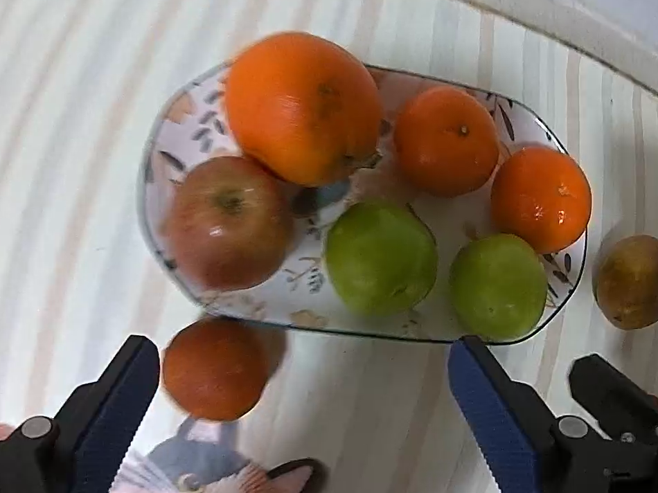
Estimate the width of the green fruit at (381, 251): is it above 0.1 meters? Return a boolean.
false

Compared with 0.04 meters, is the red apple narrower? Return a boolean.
false

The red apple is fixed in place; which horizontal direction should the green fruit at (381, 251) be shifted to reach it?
left

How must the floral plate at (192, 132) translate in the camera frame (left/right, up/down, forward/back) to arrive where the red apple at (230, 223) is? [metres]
right: 0.034 meters / down: 0.053 meters / back: 0.061 meters

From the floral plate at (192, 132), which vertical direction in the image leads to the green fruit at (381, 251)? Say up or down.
down

